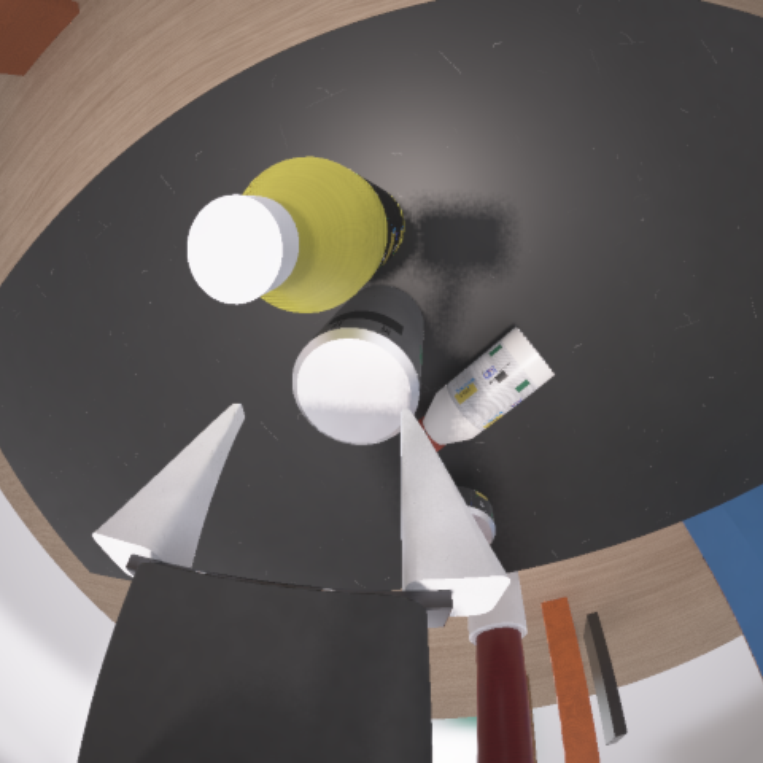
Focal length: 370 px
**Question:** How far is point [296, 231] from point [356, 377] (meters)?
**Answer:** 0.09 metres

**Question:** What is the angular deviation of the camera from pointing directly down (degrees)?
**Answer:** 26 deg

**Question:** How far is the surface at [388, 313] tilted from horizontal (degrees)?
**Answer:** 90 deg

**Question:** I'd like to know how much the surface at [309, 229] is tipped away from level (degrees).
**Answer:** 62 deg

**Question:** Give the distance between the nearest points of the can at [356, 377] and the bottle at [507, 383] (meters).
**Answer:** 0.03 metres

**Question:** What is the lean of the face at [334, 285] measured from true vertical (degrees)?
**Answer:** 28 deg

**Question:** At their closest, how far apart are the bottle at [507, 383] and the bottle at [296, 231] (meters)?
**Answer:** 0.10 metres

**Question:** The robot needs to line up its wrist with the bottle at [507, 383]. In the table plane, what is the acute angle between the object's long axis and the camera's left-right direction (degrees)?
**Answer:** 46 deg

